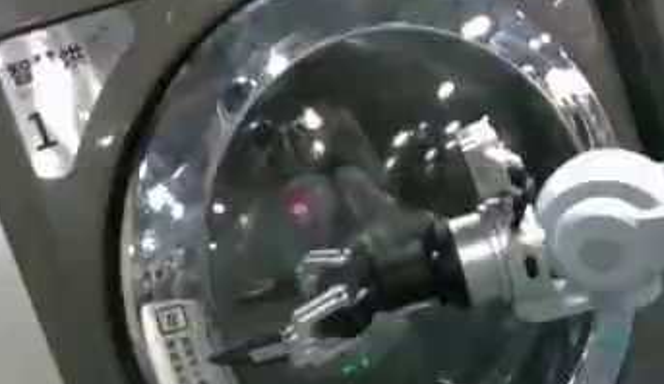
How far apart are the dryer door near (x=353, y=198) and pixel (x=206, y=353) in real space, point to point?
20.1 centimeters
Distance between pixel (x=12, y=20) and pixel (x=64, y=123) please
9.4 centimeters
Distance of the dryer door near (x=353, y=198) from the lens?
62.0 centimeters
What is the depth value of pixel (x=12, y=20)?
53.7 centimeters
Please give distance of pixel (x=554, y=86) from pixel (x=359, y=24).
21.7 centimeters
